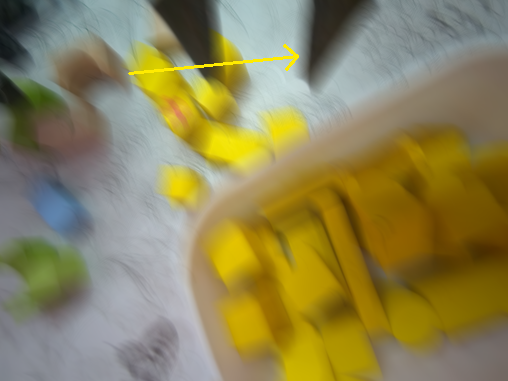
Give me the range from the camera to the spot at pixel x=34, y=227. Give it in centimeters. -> about 24.9 cm
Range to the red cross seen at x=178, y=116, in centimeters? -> about 19.3 cm
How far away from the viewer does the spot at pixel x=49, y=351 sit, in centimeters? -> about 22.3 cm
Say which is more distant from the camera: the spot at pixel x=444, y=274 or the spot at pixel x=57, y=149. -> the spot at pixel x=57, y=149
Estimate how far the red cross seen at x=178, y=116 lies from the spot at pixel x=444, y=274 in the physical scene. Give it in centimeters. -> about 23.4 cm
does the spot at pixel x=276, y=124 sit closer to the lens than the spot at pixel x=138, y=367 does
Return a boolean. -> true
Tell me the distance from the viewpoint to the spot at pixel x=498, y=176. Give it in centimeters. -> about 12.9 cm
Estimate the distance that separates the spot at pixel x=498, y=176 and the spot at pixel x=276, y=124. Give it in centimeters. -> about 14.7 cm
